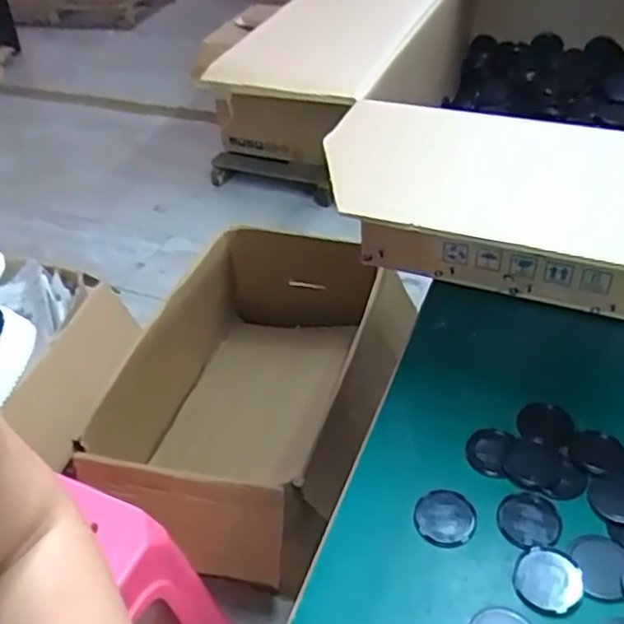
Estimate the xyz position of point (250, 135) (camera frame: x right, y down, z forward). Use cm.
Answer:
(-22.1, -63.5, 233.4)

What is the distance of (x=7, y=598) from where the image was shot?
0.916ft

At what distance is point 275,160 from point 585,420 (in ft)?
6.042

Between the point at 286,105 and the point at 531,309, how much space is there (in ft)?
5.156

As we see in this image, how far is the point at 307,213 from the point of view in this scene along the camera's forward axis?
230.0cm

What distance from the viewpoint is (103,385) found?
1.491m

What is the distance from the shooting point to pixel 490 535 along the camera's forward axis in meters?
0.539

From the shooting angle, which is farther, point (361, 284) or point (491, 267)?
point (361, 284)

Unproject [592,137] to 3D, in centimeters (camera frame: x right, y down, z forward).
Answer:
(25.9, -16.1, 60.1)

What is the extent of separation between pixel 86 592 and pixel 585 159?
566 mm

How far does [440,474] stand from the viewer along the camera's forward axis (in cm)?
58.3

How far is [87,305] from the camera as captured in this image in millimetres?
1513

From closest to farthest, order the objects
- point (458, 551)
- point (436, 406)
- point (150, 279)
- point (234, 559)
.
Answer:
point (458, 551) < point (436, 406) < point (234, 559) < point (150, 279)

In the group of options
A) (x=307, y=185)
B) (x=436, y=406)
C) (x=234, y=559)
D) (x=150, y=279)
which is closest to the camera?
(x=436, y=406)

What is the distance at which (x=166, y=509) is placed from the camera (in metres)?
1.044

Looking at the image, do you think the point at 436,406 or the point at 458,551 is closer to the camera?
the point at 458,551

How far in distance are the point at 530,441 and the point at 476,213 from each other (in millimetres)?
279

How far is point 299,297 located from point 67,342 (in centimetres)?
55.0

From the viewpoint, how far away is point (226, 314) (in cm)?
154.8

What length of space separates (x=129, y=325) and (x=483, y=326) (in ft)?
3.268

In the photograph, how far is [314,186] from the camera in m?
2.233

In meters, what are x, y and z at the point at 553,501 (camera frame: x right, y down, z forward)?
(0.206, 0.162, 0.553)

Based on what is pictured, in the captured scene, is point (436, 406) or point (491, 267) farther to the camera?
point (491, 267)
